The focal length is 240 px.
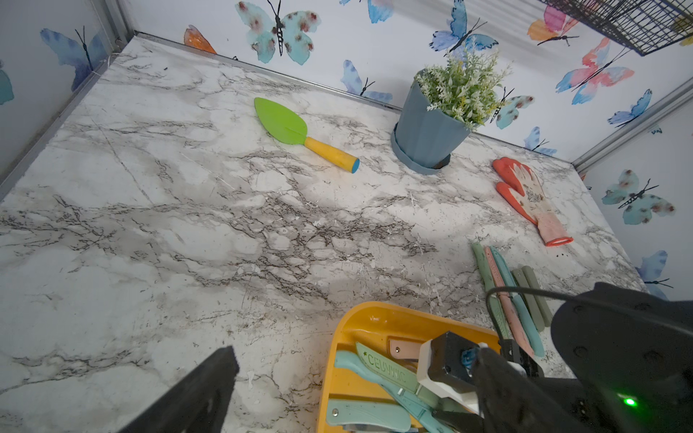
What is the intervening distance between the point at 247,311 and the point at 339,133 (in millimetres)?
337

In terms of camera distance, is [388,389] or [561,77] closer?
[388,389]

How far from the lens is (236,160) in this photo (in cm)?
37.3

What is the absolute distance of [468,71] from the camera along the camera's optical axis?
1.278 feet

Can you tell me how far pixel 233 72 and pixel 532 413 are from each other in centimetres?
57.9

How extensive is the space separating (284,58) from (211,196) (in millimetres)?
348

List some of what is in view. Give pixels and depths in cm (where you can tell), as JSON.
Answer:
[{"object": "green fruit knife", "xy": [390, 369], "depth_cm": 27.7}, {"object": "yellow storage box", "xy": [339, 333]}]

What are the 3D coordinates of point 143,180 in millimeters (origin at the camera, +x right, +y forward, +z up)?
(-268, 315, 49)

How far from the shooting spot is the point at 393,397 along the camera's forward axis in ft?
0.891

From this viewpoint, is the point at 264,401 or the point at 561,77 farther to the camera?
the point at 561,77

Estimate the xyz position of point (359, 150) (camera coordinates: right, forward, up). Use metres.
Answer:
(0.019, 0.468, 0.126)

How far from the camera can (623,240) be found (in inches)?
26.43

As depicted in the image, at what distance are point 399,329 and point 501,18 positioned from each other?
583mm

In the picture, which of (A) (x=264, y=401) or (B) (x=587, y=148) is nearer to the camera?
(A) (x=264, y=401)

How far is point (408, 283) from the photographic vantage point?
0.359 meters

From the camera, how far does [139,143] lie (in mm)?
338

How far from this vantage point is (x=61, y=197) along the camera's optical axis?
0.278 meters

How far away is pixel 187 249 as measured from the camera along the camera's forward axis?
0.959 feet
